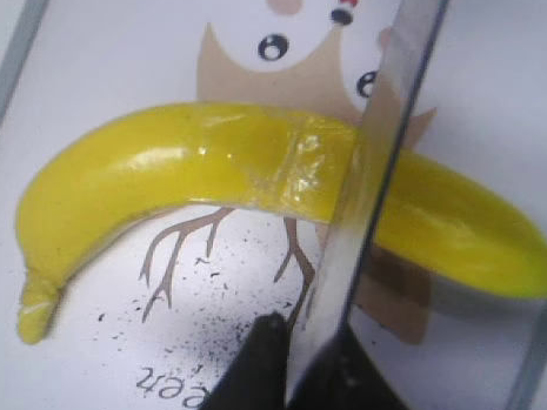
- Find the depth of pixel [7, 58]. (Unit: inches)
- Roughly 8.4 inches
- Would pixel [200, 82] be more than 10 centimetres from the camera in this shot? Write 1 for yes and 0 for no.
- 1
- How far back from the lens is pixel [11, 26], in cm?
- Roughly 21.2 centimetres
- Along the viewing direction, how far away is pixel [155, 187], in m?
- Roughly 0.177 metres
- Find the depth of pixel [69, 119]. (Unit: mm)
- Roughly 211 millimetres
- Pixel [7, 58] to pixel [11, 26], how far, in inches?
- Roughly 0.4 inches
